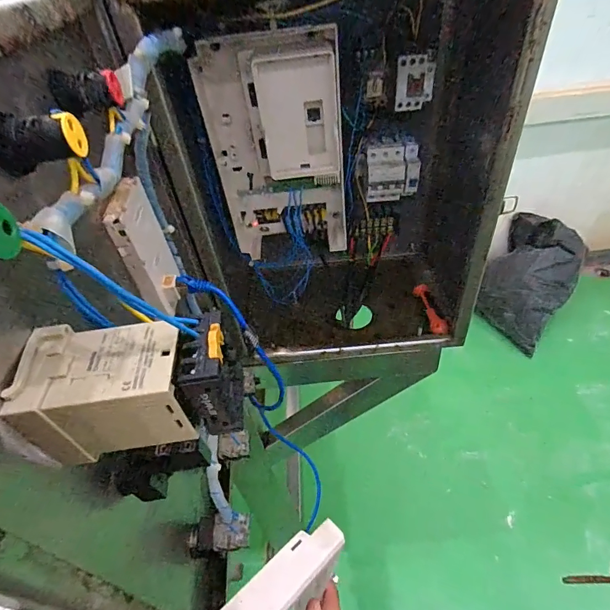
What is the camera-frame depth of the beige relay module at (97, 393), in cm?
19.4
